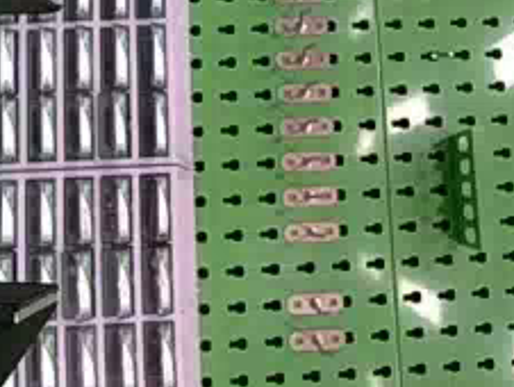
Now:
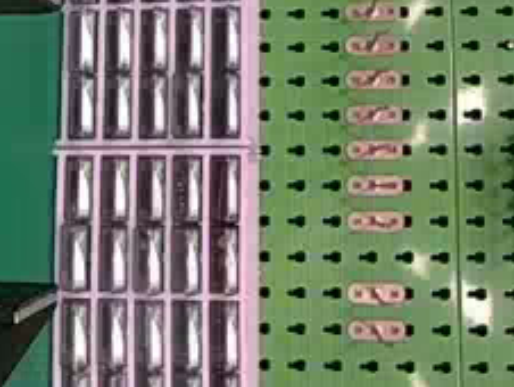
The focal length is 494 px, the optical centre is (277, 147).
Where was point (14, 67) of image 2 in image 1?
out of view
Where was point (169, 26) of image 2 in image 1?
[93, 44]
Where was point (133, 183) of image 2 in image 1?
[60, 206]
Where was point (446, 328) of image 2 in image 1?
[385, 333]
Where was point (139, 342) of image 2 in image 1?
[71, 370]
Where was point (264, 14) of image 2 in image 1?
[194, 30]
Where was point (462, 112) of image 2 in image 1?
[391, 121]
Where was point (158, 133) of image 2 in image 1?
[84, 154]
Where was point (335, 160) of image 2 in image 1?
[270, 173]
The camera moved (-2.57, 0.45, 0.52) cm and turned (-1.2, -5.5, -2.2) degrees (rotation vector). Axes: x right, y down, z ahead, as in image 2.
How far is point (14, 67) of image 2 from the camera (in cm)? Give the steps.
In image 1: out of view, so can't triangulate
Depth by eye: about 49.0 cm
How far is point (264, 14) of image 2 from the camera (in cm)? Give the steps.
In image 1: (194, 30)
Lens distortion: small
Corrected for the turn = (194, 30) rotated by (1.2, 5.5, 2.2) degrees = (247, 18)
Parallax in x = 247 - 264 = -17 px
Pixels from centre = 247 - 277 = -30 px
Depth = (focal length * move right - pixels from centre * move ahead) / parallax = (494 * (-2.57) - (-30) * 0.52) / (-17) = (-1269.58 - (-15.6)) / (-17) = -1253.98 / (-17) = 73.8 cm
